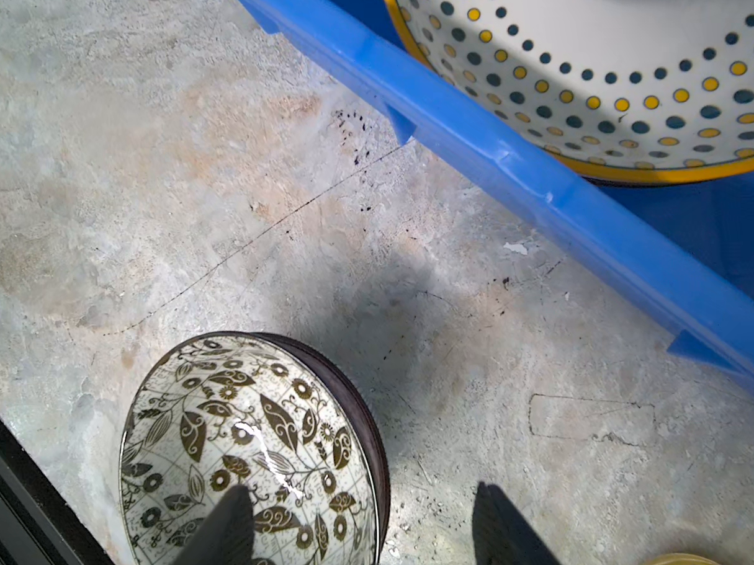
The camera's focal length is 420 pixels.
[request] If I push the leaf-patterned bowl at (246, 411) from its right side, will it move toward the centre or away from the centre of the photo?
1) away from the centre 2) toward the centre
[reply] 1
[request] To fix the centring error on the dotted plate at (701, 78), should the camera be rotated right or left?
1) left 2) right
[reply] 2
